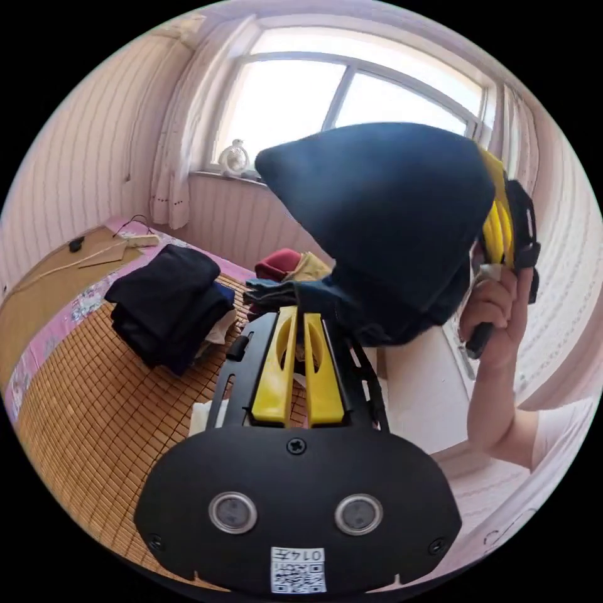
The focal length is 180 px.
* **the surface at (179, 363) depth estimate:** 14 in
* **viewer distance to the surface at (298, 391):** 17 in
